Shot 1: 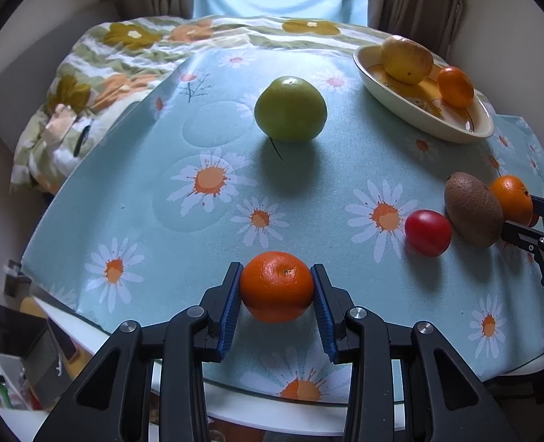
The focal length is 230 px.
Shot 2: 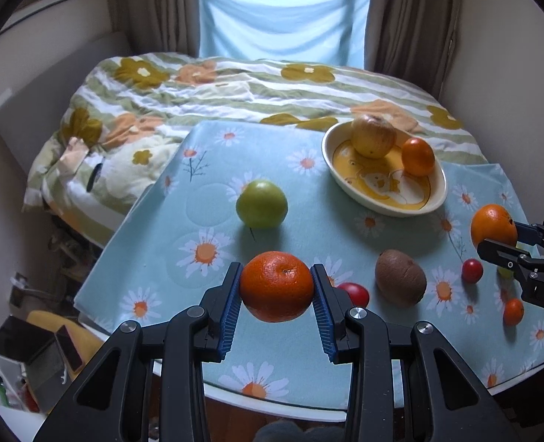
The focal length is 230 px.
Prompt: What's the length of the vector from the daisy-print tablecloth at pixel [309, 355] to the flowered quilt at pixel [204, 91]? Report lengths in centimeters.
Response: 103.5 cm

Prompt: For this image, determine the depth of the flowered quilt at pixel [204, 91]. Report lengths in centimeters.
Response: 87.2 cm

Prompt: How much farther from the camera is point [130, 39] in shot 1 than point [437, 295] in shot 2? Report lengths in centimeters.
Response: 43.7 cm

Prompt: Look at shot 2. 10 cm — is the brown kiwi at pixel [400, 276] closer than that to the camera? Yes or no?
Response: no

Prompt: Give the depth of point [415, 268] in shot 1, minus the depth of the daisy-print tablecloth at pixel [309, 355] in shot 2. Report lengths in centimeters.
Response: -5.5 cm

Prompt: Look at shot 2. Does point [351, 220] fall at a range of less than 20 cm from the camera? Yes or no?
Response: no

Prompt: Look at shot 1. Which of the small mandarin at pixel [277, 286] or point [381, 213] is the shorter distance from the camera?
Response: the small mandarin at pixel [277, 286]

